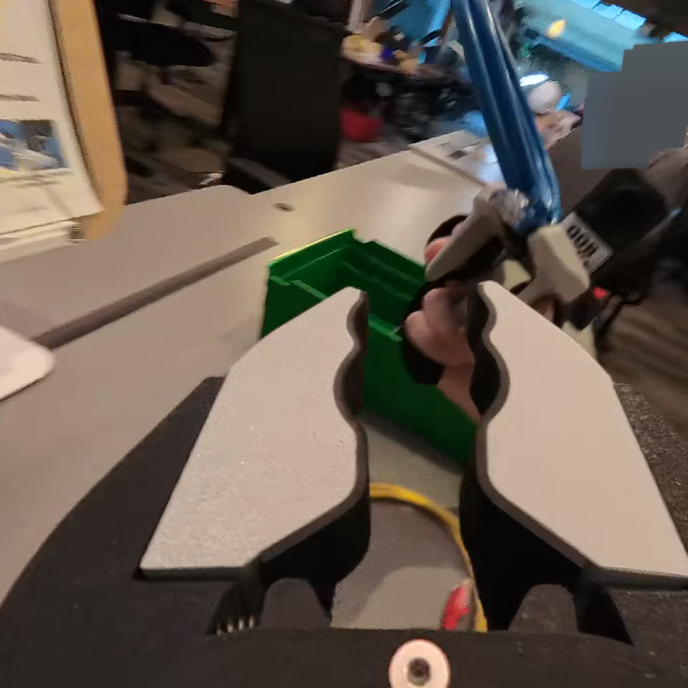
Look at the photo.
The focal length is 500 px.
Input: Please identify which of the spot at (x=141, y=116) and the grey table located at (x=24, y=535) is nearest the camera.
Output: The grey table located at (x=24, y=535).
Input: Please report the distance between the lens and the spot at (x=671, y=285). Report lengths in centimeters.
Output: 441.3cm.
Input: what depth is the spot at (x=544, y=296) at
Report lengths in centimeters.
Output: 22.0cm.
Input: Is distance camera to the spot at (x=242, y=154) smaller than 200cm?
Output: Yep.
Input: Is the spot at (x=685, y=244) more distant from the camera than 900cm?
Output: Nope.
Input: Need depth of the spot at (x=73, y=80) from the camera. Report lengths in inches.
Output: 15.2in.
